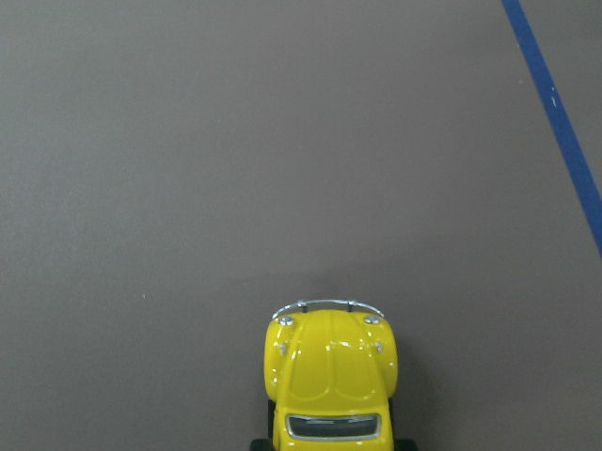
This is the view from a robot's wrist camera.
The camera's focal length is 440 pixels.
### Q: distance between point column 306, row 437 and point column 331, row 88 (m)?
0.180 m

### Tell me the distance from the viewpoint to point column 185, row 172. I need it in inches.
8.8 in

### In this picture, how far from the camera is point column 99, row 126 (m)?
0.238 m

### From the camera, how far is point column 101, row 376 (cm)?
18.8 cm

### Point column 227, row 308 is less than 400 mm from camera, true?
yes

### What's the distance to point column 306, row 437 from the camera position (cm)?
12.9 cm

